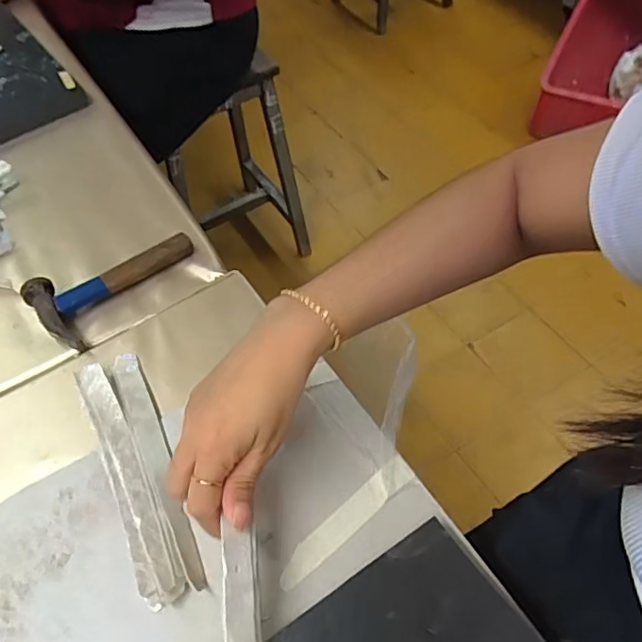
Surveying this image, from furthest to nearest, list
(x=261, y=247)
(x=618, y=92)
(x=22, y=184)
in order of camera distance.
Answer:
(x=618, y=92)
(x=261, y=247)
(x=22, y=184)

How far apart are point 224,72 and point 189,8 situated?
148 millimetres

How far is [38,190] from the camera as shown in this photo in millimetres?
599

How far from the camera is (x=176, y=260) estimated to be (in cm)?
53.2

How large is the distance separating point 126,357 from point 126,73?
704 mm

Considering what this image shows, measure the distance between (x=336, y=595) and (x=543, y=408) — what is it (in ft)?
3.326

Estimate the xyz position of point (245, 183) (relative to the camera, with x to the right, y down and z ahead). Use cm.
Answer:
(-22.3, -38.1, 161.0)

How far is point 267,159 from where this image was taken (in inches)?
76.19

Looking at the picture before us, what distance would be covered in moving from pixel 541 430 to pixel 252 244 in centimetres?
84.7

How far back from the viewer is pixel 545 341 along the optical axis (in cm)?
132.4

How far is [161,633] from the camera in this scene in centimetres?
34.1

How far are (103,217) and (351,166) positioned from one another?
4.078 feet

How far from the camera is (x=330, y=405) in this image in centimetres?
43.5

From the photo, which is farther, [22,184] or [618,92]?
[618,92]

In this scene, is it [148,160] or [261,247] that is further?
[261,247]

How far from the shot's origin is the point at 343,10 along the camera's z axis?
2.199m

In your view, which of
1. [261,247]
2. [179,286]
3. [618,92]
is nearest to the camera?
[179,286]

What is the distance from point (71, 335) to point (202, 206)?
122.6cm

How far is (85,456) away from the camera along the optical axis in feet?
1.358

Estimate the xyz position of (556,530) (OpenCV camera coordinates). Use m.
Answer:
(0.182, 0.165, 0.426)

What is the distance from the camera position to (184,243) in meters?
0.545

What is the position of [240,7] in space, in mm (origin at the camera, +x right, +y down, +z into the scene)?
(-144, -527, 993)

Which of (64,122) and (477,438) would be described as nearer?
(64,122)
